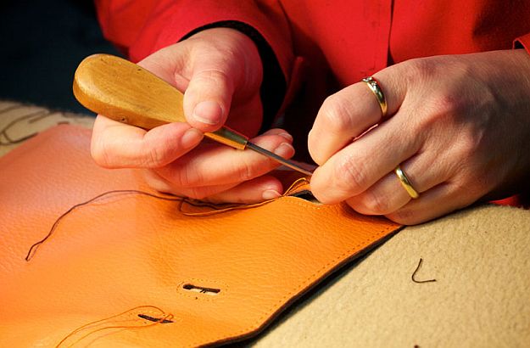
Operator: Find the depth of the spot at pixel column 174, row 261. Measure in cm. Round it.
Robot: 45cm
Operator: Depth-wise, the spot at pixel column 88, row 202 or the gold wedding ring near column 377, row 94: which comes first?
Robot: the gold wedding ring near column 377, row 94
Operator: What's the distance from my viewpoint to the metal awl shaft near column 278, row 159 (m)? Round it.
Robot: 0.46m
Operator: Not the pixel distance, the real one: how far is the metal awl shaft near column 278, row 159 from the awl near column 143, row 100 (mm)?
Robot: 73mm
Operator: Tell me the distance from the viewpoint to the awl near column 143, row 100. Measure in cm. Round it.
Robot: 45cm
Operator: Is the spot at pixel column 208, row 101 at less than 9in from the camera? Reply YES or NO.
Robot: NO
